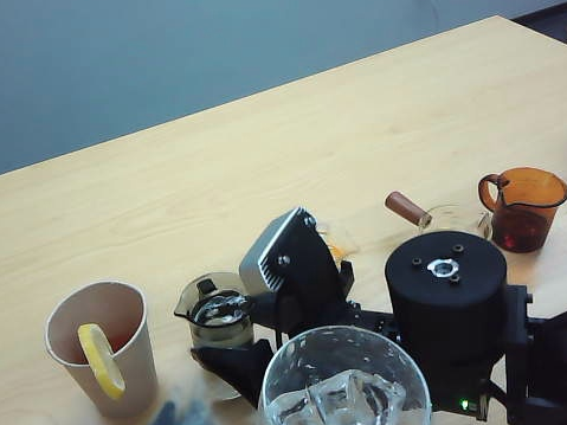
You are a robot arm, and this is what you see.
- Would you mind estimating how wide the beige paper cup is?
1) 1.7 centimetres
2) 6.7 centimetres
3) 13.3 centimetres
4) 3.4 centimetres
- 2
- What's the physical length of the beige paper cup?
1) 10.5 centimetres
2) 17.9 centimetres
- 1
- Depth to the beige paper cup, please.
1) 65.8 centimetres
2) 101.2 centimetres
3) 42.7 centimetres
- 3
